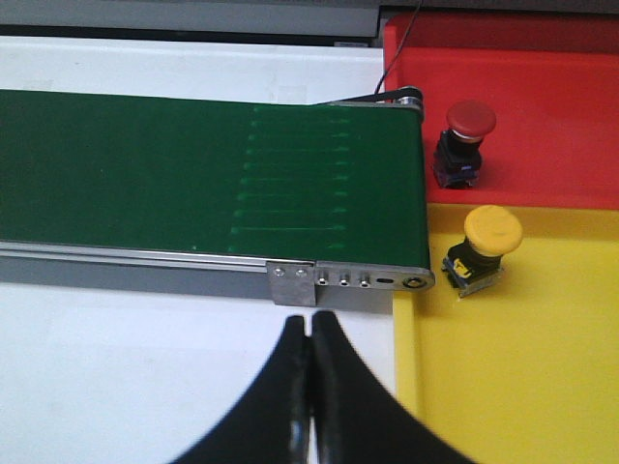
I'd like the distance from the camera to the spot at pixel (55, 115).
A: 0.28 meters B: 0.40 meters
B
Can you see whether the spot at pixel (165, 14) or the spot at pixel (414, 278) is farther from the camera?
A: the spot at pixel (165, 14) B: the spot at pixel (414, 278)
A
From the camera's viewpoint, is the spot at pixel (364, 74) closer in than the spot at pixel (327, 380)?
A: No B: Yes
A
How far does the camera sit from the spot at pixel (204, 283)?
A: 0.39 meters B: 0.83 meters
A
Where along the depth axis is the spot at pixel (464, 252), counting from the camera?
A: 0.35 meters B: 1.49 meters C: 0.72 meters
A
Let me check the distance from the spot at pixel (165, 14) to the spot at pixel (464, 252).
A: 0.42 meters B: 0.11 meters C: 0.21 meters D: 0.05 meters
A
